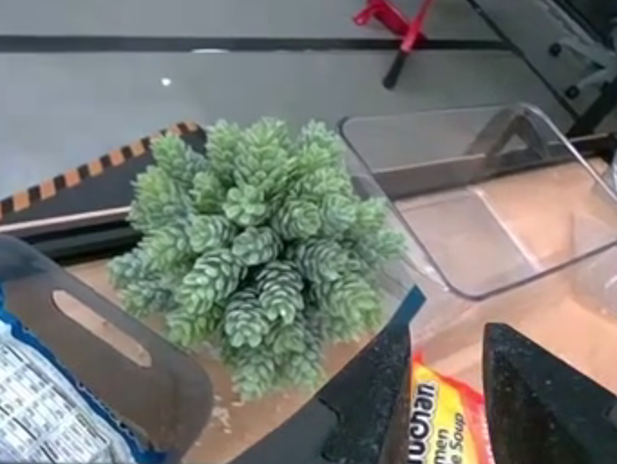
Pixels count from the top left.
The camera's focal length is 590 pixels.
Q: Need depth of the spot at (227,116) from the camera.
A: I'd say 1.832 meters.
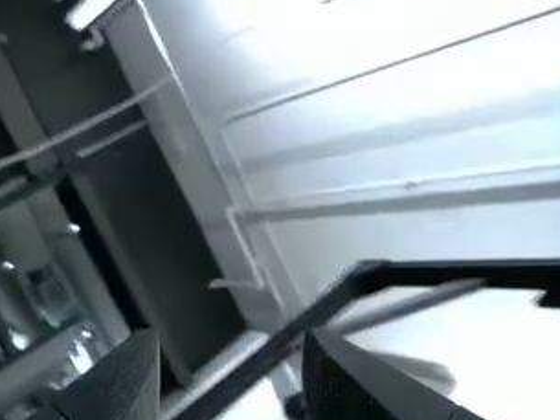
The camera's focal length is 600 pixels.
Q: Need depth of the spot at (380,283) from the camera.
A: I'd say 1.109 meters.
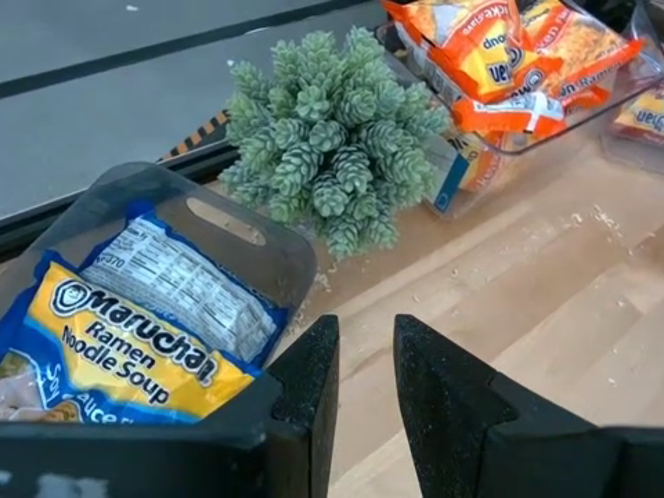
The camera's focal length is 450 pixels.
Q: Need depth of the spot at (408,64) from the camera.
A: I'd say 0.391 meters.
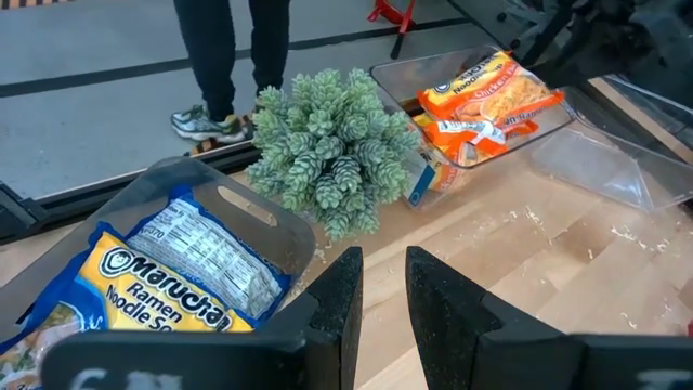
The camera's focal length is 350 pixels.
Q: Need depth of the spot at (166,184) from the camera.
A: I'd say 0.279 meters.
